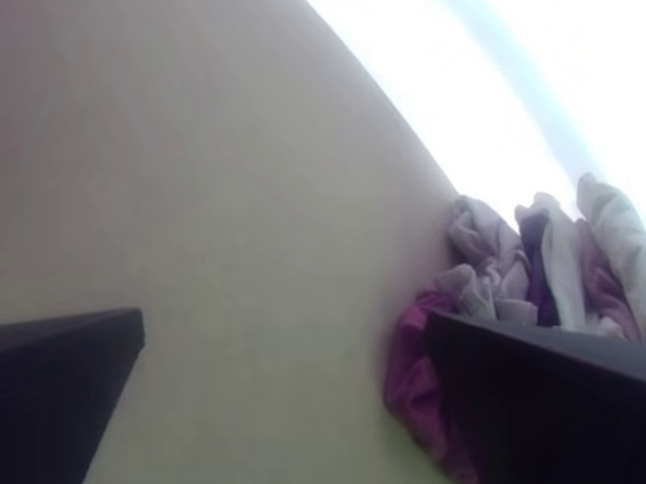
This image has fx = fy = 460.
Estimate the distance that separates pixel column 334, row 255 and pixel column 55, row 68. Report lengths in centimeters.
Approximately 19.7 centimetres.

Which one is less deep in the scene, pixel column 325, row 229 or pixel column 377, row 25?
Pixel column 325, row 229 is the nearer one.

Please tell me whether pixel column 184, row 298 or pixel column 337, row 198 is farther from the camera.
Pixel column 337, row 198, by depth.

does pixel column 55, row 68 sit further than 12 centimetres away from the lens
Yes.

